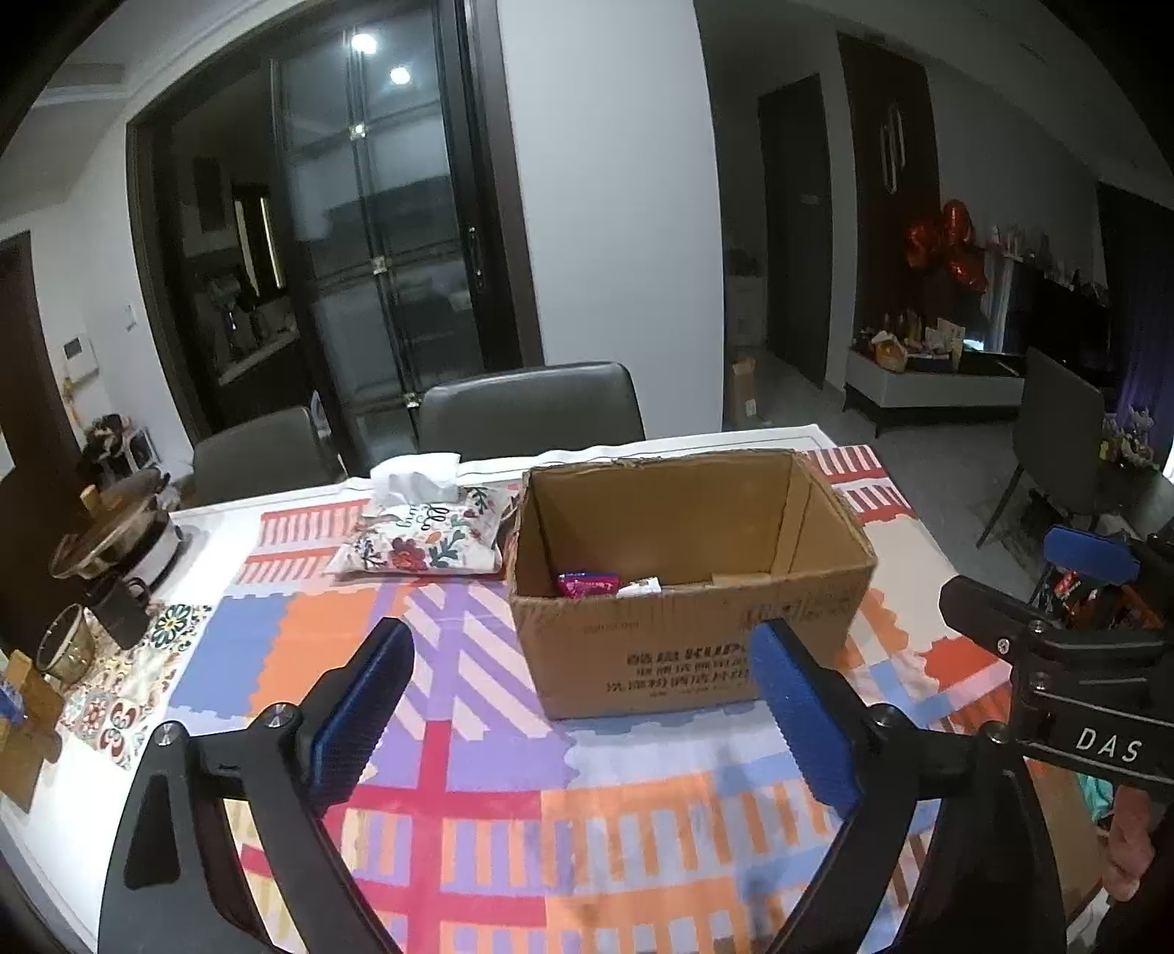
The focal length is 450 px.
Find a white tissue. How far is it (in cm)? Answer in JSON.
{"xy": [413, 478], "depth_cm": 48.6}
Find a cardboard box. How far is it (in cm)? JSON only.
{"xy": [735, 518], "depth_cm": 39.1}
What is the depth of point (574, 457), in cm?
68.3
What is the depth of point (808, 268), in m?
2.463
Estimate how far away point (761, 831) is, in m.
0.235
